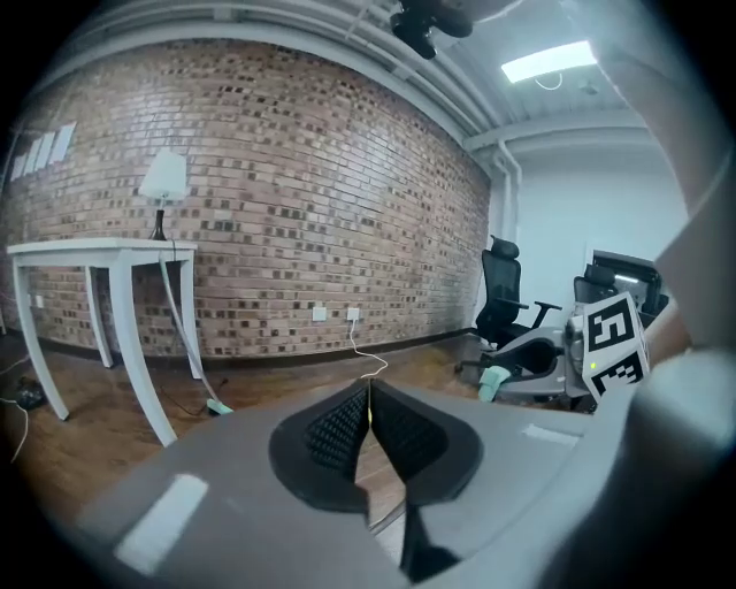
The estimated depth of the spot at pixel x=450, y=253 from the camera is 1.76 m.
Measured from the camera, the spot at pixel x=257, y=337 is 0.96 m away.
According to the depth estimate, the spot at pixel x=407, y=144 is 1.21 m from the camera.
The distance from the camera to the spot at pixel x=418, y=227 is 1.45 m.
